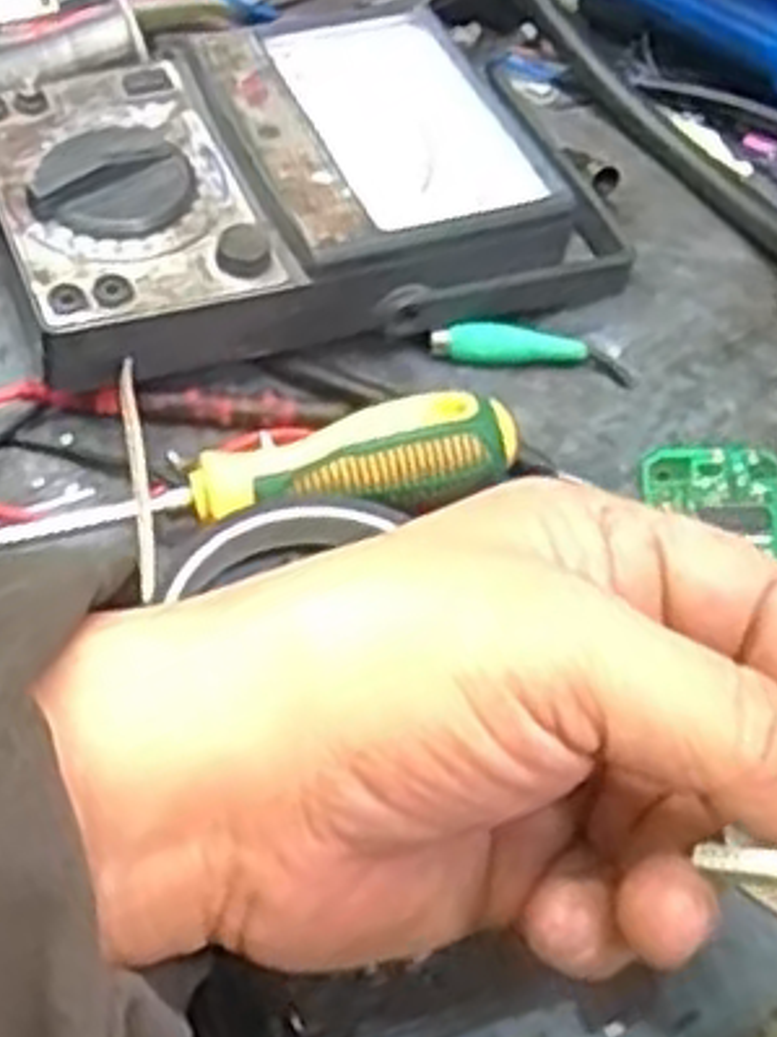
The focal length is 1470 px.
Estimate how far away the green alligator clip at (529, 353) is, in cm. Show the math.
Endpoints: (427, 340), (624, 365)
Real size ~ 6.0 cm
Apparent size = sqrt((624 - 427)**2 + (365 - 340)**2) = 199 px
Depth = focal length * real size / apparent size = 1470 * 6.0 / 199 = 44.3 cm
